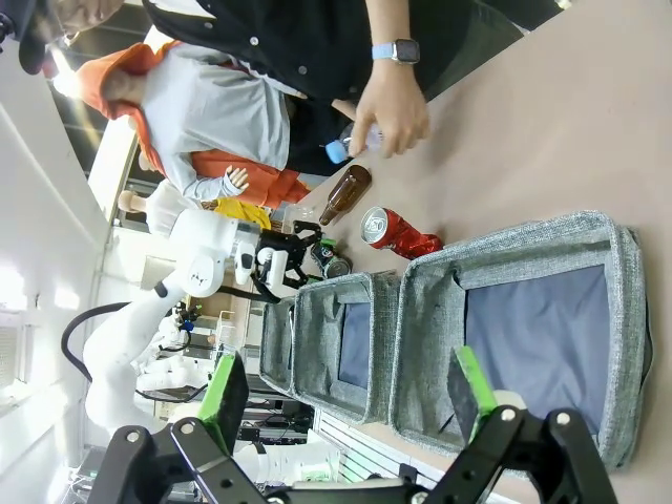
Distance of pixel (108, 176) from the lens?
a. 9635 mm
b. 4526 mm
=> b
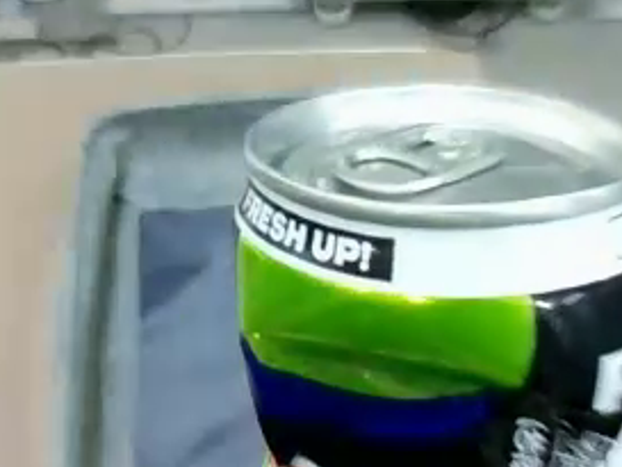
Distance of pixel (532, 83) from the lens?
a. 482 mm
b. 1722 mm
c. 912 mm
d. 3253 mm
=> b
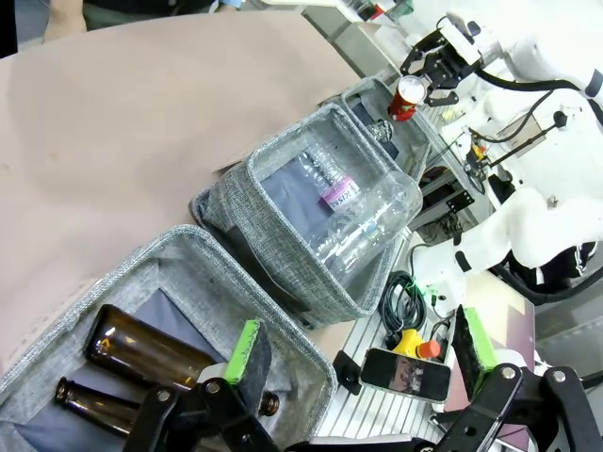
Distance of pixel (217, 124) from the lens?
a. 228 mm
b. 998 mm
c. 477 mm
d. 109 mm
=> c
